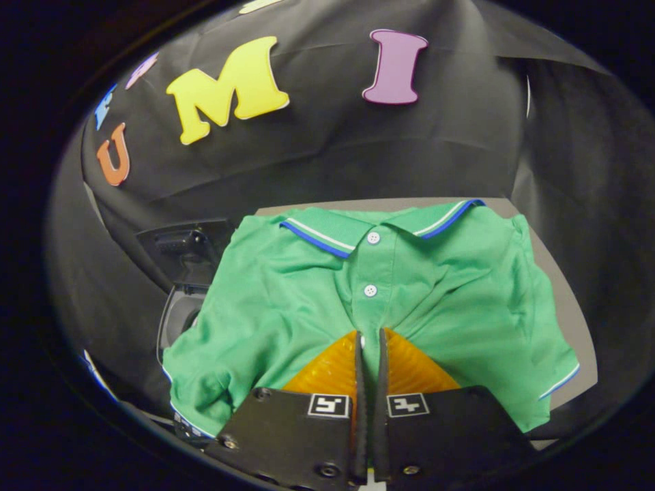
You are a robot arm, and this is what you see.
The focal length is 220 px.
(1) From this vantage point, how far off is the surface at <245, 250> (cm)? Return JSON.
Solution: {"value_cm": 23.2}
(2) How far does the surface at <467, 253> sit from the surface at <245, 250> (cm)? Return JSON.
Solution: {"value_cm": 21.6}
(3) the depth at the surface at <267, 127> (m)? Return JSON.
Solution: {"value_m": 0.507}
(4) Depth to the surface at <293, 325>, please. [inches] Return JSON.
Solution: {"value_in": 5.8}
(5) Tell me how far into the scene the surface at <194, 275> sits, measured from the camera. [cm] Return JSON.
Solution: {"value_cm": 52.9}
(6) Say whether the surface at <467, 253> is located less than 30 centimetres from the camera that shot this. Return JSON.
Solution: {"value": true}
